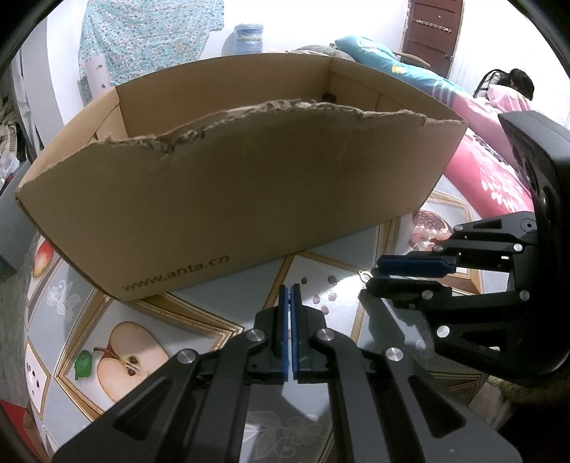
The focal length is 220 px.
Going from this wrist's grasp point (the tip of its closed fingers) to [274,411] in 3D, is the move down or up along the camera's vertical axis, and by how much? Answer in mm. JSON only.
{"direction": "down", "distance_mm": 64}

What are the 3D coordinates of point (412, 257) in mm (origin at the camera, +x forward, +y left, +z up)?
(127, -83, -11)

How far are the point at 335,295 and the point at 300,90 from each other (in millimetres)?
265

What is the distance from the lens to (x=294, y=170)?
0.094m

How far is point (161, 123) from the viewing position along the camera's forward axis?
207 millimetres

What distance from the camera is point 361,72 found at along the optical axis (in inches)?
7.61

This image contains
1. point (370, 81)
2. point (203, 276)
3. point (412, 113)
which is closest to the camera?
point (412, 113)

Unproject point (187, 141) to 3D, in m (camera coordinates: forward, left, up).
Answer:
(0.063, 0.032, 0.033)

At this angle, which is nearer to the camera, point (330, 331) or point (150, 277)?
point (330, 331)

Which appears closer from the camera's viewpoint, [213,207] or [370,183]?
[213,207]

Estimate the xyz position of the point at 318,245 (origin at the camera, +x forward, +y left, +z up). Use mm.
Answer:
(169, -26, -4)

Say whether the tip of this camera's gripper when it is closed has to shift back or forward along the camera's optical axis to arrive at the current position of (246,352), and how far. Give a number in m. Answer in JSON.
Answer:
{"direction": "back", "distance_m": 0.060}

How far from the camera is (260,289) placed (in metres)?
0.146

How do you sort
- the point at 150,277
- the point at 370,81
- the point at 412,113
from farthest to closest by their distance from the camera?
the point at 370,81 → the point at 150,277 → the point at 412,113

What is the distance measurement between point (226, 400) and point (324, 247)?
0.136m

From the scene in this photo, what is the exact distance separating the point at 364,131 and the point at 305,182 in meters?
0.039

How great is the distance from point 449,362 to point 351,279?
109 mm

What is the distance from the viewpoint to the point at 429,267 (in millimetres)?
114

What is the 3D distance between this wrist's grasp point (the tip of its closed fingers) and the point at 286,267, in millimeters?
30

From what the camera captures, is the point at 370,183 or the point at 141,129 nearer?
the point at 370,183

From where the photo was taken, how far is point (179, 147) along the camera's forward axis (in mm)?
63

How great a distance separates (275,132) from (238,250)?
0.074 m

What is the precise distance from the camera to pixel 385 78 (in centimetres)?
16.8

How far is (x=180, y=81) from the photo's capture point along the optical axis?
18.0 cm

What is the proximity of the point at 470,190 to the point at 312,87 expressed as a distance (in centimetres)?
27.2

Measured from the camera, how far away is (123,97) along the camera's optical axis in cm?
15.6

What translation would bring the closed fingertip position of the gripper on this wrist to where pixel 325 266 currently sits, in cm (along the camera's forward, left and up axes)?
(2.8, -3.0, 1.6)
